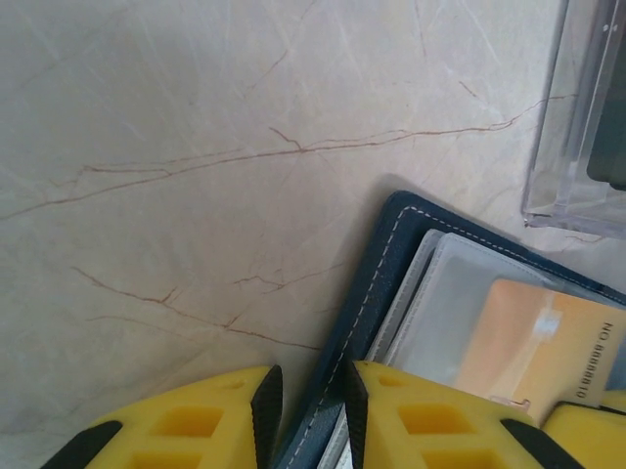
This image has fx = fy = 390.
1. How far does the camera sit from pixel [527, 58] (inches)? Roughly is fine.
4 inches
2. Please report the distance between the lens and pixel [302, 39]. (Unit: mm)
69 millimeters
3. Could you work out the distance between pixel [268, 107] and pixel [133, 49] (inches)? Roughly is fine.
1 inch
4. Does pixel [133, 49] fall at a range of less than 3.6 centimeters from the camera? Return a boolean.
false
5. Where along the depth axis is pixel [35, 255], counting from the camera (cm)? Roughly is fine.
6 centimeters
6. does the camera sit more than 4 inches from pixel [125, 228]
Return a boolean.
false
